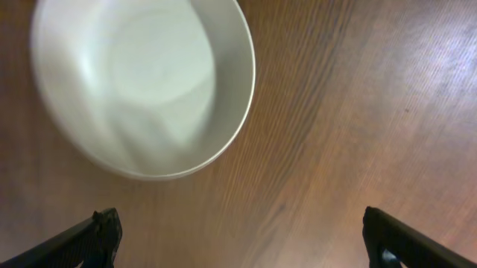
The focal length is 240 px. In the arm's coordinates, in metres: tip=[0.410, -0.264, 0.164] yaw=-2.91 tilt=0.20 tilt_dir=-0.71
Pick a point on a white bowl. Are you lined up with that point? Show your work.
White bowl: pixel (144, 62)
Where the gripper would land: (256, 124)
Offset right in the image ≈ -0.118 m
Offset up in the image ≈ 0.064 m
Image right, in the arm's axes = (cos(yaw), sin(yaw)) = (cos(-2.91), sin(-2.91)) = (-0.973, -0.230)
Image up, in the arm's axes = (-sin(yaw), cos(yaw)) = (0.230, -0.973)
Move = offset right × image right + offset up × image up = -0.118 × (-0.973, -0.230) + 0.064 × (0.230, -0.973) = (0.130, -0.035) m
Goal = tip + move = (0.410, -0.264) + (0.130, -0.035) = (0.540, -0.299) m
Distance to move = √(0.130² + (-0.035)²) = 0.135 m
Lined up (within 0.02 m)? 0.135 ≥ 0.02, so no
